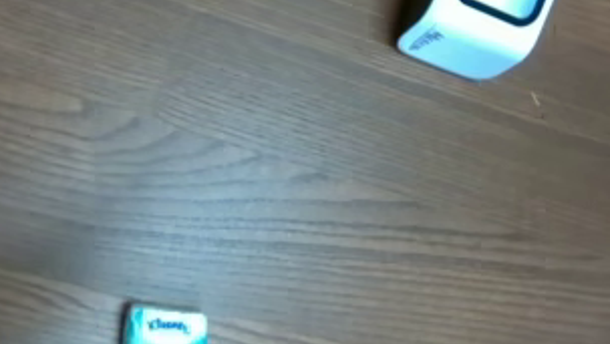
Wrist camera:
Input: How far into the scene is the point at column 63, row 3, counting from the camera, in centimeters?
Output: 43.6
Input: The point at column 458, row 272 — depth, in centimeters?
Output: 53.0
Input: For my depth test, please say which of the point at column 190, row 258 and the point at column 381, row 107 is the farther object.
Output: point at column 381, row 107
Input: Give the depth of the point at column 425, row 131 relative to the camera. [centimeters]
Output: 53.2
Input: Tell me how far into the scene the point at column 335, row 131 sits, measured from the camera. [centimeters]
Output: 50.3
Input: Report the point-to-point distance between the point at column 335, row 131 and the point at column 373, row 133. [centimeters]
Output: 3.2
